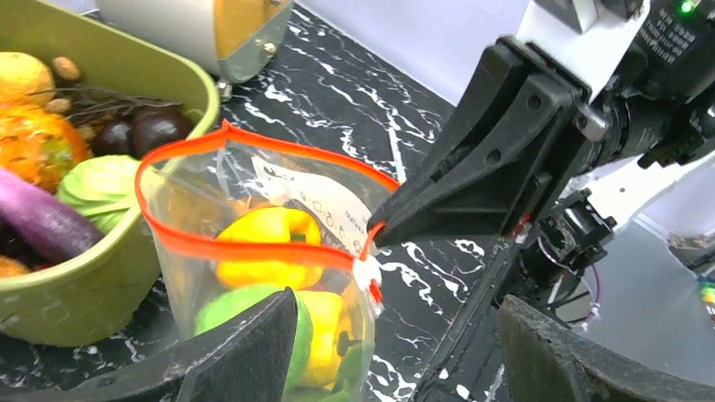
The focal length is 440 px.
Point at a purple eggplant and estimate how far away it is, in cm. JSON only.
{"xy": [53, 227], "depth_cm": 34.6}
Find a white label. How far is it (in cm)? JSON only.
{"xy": [349, 226], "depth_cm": 27.6}
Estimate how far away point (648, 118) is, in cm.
27.2
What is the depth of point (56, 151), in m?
0.392
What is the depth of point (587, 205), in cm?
52.4
